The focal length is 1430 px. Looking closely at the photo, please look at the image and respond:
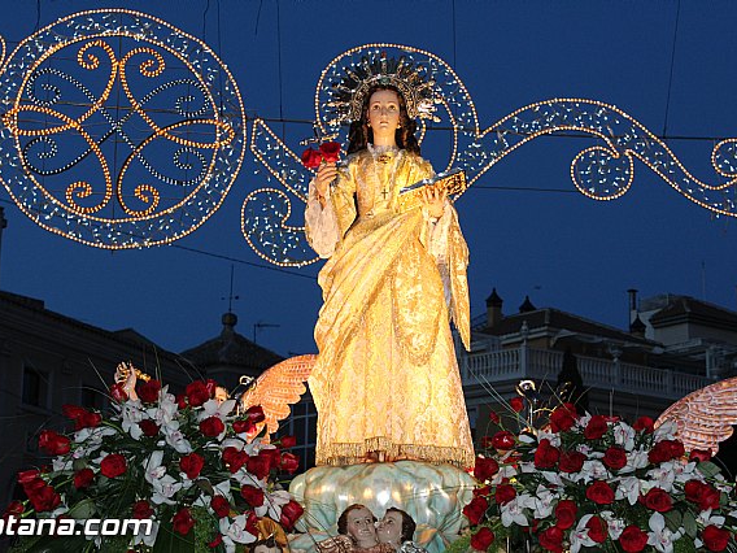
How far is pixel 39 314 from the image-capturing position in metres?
24.0

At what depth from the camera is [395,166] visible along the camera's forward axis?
868 centimetres

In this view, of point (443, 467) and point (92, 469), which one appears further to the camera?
point (443, 467)

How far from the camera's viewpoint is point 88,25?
10109mm

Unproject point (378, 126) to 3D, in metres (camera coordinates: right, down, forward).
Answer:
(0.06, -0.92, 8.81)

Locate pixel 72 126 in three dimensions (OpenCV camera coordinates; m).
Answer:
(-2.08, -1.05, 10.05)

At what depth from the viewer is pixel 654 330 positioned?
3341cm

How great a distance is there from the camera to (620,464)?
6.05m

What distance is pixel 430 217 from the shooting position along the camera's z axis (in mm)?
8475

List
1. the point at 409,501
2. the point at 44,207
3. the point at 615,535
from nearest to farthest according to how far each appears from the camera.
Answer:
the point at 615,535 → the point at 409,501 → the point at 44,207

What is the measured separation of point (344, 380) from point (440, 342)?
1.97 feet

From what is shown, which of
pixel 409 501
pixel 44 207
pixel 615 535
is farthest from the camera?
pixel 44 207

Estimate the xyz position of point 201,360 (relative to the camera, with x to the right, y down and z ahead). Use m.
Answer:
(-3.30, 1.66, 28.34)

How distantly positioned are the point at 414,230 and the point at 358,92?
1080 mm

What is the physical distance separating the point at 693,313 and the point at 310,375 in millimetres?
25472

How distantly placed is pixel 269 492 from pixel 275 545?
55 centimetres

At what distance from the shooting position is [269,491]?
6443 mm

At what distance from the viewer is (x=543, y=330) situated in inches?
1113

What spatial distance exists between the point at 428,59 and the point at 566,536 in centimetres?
428

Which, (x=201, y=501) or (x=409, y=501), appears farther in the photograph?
(x=409, y=501)

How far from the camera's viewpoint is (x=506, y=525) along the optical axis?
610 cm

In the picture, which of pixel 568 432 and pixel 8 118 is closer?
pixel 568 432

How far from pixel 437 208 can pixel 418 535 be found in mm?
2054
